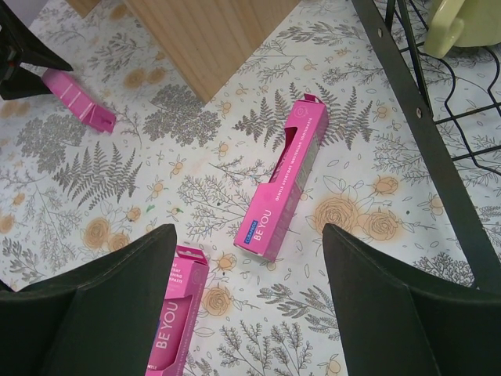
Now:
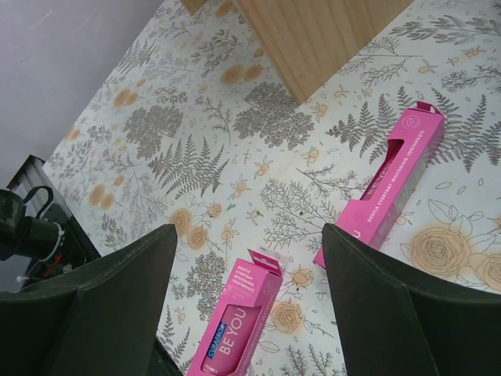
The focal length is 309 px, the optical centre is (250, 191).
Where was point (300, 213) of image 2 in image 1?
[218, 204]
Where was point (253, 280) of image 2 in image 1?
[180, 272]
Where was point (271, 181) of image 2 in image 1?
[186, 178]
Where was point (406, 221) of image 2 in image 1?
[308, 196]
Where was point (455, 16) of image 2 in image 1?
[326, 22]
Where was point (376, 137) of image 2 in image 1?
[276, 127]
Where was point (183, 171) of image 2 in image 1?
[94, 179]
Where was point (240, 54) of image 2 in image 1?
[141, 58]
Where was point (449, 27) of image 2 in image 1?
[323, 32]
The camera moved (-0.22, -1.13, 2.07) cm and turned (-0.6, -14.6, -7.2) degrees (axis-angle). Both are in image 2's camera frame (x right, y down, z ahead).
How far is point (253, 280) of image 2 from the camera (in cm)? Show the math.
In image 1: (180, 272)
Lens distortion: small
Corrected for the turn = (180, 272) rotated by (0.6, 14.6, 7.2) degrees = (251, 262)
Shift in y = 262 - 280 = -18 px
Pixels from centre = 262 - 191 = 71 px
Depth = (focal length * move down - pixels from centre * move ahead) / shift = (309 * (-1.13) - 71 * 2.07) / (-18) = (-349.17 - 146.97) / (-18) = -496.14 / (-18) = 27.6 cm
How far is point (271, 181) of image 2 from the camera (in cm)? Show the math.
In image 1: (186, 178)
Lens distortion: small
Corrected for the turn = (186, 178) rotated by (0.6, 14.6, 7.2) degrees = (268, 172)
Shift in y = 172 - 181 = -9 px, too small to triangulate
Depth ≈ 35.4 cm
